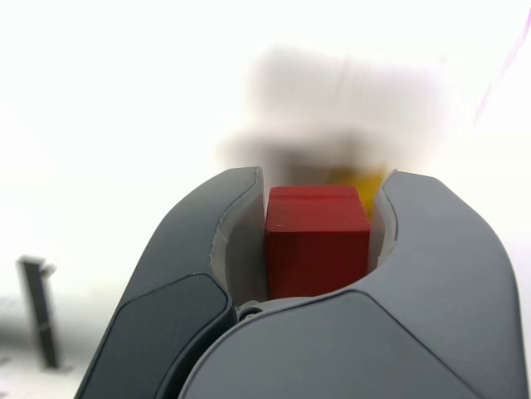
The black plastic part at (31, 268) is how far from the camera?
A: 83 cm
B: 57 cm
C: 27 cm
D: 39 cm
C: 27 cm
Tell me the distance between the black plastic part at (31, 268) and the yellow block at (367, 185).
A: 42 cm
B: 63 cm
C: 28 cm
C: 28 cm
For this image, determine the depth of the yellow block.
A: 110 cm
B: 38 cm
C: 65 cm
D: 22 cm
D: 22 cm
